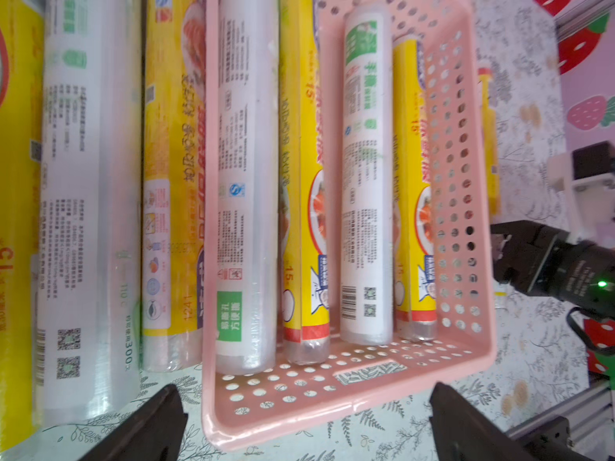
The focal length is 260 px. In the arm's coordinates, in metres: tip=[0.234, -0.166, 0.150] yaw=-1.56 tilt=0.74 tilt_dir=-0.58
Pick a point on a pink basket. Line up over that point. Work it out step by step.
Pink basket: pixel (255, 408)
Going straight down, the gripper lands at: (249, 339)
Offset right in the picture: about 0.000 m
Offset up in the picture: about -0.033 m
Picture right, in the arm's axes = (cos(yaw), sin(yaw)) = (cos(-1.56), sin(-1.56)) = (0.011, -1.000)
Picture up, in the arm's axes = (-sin(yaw), cos(yaw)) = (1.000, 0.011)
Move = offset right * picture right + offset up * picture up = 0.000 * (0.011, -1.000) + (-0.033) * (1.000, 0.011) = (-0.033, 0.000) m
New position = tip + move = (0.234, -0.166) + (-0.033, 0.000) = (0.201, -0.166) m
Distance to move = sqrt((-0.033)^2 + 0.000^2) = 0.033 m
Lined up before the move (within 0.02 m)? 0.033 >= 0.02, so no
